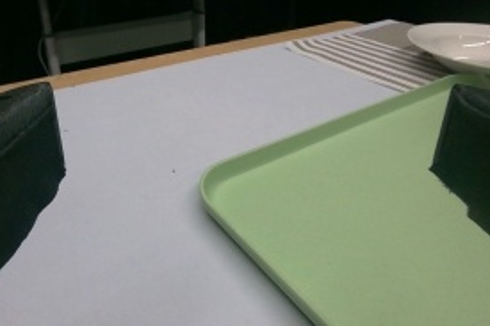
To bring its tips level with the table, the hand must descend 11.4 centimetres.
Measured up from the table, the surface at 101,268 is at 0.0 centimetres.
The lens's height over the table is 16.9 centimetres.
